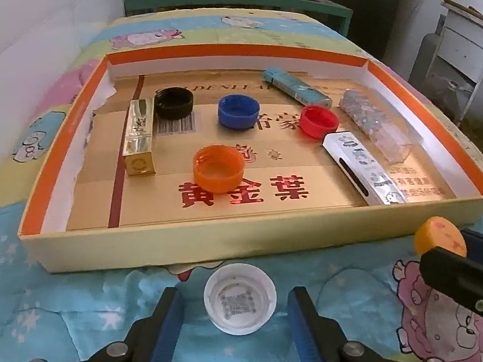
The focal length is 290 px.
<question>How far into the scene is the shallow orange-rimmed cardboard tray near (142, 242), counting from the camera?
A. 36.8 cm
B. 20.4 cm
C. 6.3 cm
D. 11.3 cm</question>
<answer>D</answer>
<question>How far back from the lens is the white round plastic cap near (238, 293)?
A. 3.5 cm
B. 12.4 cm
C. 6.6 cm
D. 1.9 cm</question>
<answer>B</answer>
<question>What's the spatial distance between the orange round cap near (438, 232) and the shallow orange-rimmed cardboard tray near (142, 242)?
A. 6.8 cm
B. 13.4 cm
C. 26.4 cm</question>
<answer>B</answer>
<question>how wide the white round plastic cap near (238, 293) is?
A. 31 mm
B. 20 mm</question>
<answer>A</answer>
